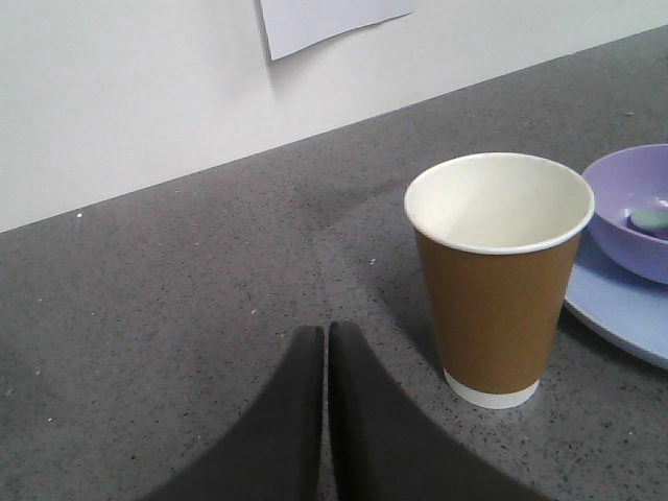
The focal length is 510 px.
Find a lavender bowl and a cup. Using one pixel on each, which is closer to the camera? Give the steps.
Lavender bowl: at (627, 180), depth ≈ 39.3 cm
Cup: at (499, 219), depth ≈ 29.6 cm
Compare the depths: 29.6 < 39.3
Closer: cup
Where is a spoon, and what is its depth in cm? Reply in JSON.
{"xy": [641, 219], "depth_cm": 37.9}
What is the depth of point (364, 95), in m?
0.644
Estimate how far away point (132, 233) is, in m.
0.502
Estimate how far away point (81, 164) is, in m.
0.567
